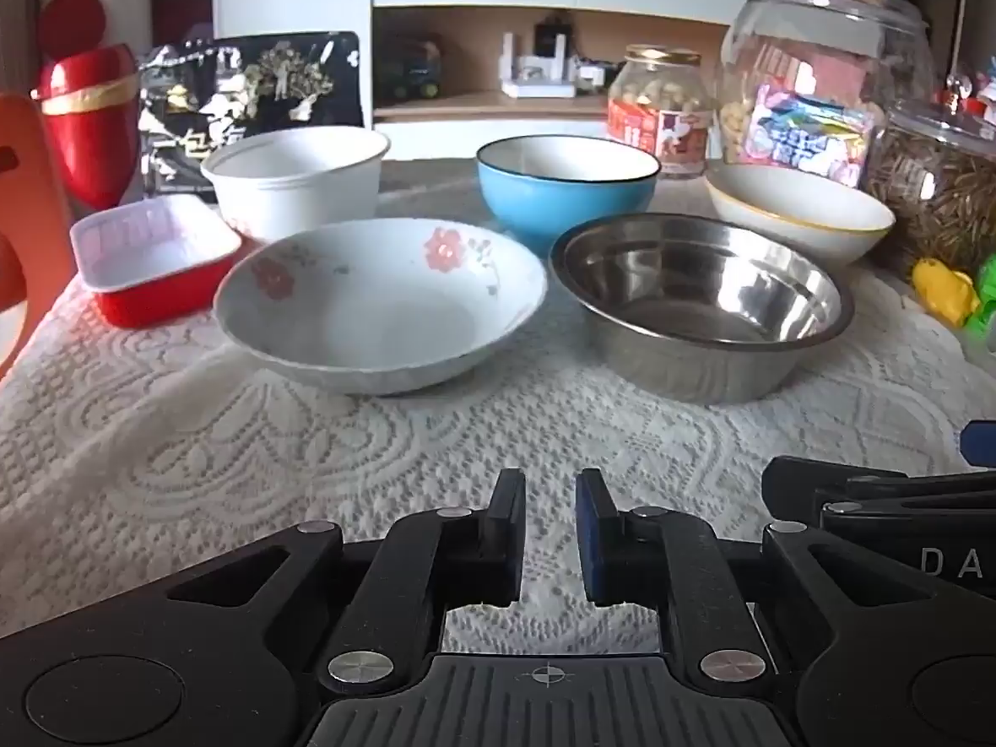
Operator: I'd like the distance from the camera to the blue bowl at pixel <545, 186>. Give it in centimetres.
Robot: Approx. 41.7 cm
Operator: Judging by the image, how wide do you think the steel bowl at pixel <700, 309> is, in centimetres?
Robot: Approx. 14.2 cm
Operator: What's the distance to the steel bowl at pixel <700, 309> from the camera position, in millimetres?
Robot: Approx. 406 mm
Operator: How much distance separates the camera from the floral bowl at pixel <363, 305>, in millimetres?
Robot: Approx. 391 mm
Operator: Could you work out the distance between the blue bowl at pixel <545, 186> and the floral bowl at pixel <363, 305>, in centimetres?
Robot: Approx. 14.3 cm
